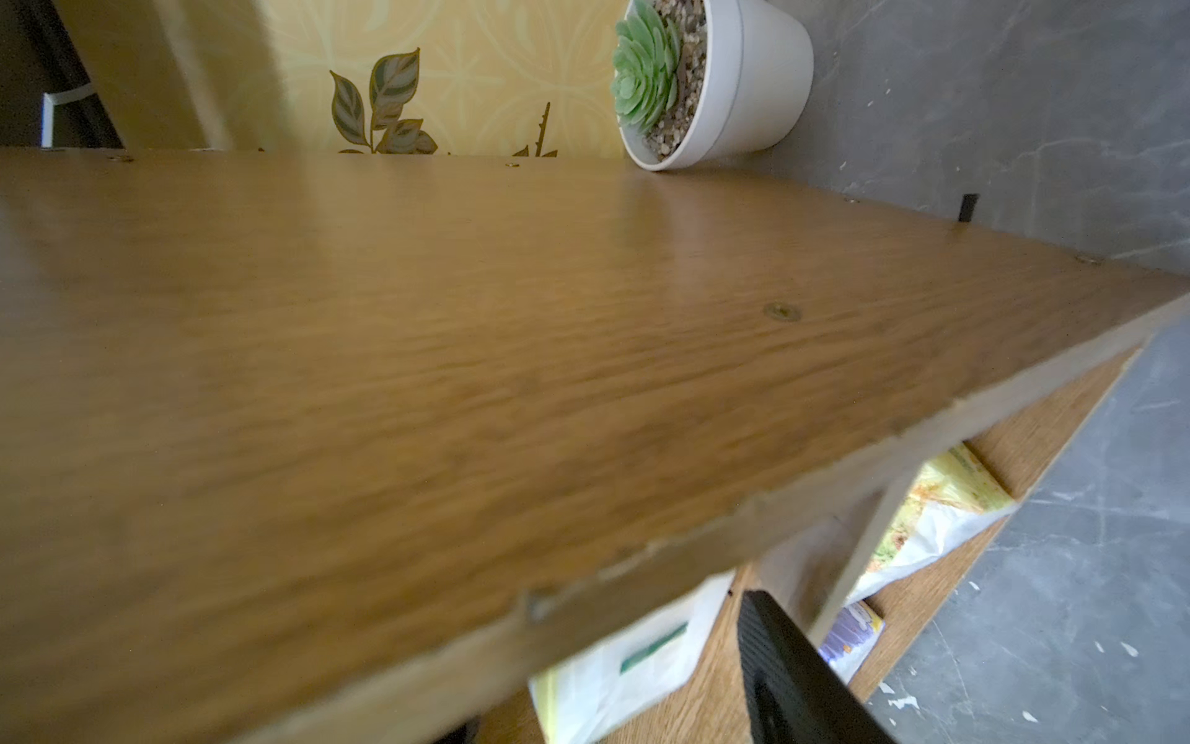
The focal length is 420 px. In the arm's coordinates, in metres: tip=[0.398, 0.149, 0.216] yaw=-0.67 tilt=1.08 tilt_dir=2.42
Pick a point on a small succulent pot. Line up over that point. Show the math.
Small succulent pot: at (708, 88)
Spot straight below the gripper: (1012, 412)
Offset right in the picture: about -0.130 m
Offset up in the picture: about 0.121 m
Picture right, in the arm's axes = (cos(yaw), sin(yaw)) = (cos(-0.67), sin(-0.67)) = (0.784, -0.621)
Picture up, in the arm's axes = (-sin(yaw), cos(yaw)) = (0.621, 0.784)
Move = offset right * picture right + offset up * picture up = -0.130 * (0.784, -0.621) + 0.121 * (0.621, 0.784) = (-0.027, 0.176) m
Target = tip + move = (0.398, 0.149) + (-0.027, 0.176) = (0.371, 0.325) m
Length of the move = sqrt((-0.027)^2 + 0.176^2) = 0.178 m
Already lined up (within 0.02 m)? 0.178 >= 0.02, so no
